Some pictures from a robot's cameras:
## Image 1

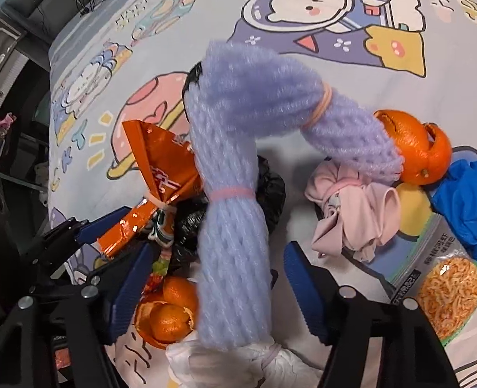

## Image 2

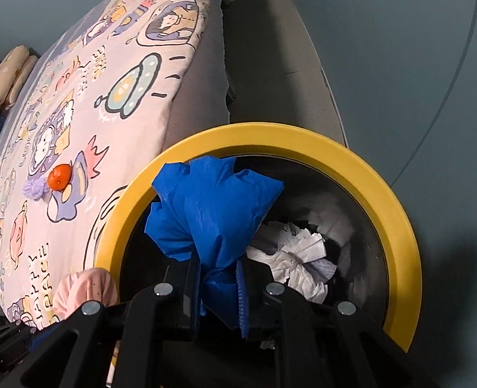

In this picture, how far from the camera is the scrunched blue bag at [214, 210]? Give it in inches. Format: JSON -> {"estimate_in": 4.0}
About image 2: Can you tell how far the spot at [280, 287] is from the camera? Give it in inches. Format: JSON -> {"estimate_in": 3.1}
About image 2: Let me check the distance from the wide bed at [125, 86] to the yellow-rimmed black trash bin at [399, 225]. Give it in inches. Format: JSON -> {"estimate_in": 18.9}
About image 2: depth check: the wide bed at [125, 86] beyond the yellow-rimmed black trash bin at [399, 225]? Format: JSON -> {"estimate": true}
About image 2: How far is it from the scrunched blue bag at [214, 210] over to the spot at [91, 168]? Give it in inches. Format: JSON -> {"estimate_in": 13.9}
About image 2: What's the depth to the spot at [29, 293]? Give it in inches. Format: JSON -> {"estimate_in": 13.0}
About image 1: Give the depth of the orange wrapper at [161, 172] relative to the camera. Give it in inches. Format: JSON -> {"estimate_in": 5.9}
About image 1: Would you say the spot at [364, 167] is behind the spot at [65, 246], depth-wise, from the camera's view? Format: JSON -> {"estimate": false}
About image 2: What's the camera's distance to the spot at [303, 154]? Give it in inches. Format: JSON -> {"estimate_in": 6.7}
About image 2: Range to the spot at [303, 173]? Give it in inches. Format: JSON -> {"estimate_in": 7.5}
